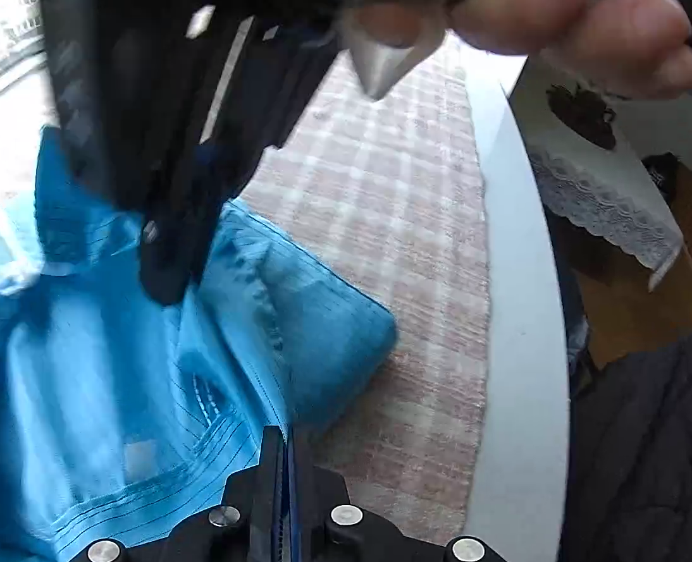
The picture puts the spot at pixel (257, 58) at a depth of 8.6 centimeters.
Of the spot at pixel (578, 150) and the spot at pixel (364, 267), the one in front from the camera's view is the spot at pixel (364, 267).
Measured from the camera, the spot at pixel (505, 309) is 25.4 centimeters away.
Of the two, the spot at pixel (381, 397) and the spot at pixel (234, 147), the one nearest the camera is the spot at pixel (234, 147).
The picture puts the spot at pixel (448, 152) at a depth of 36.3 centimeters.
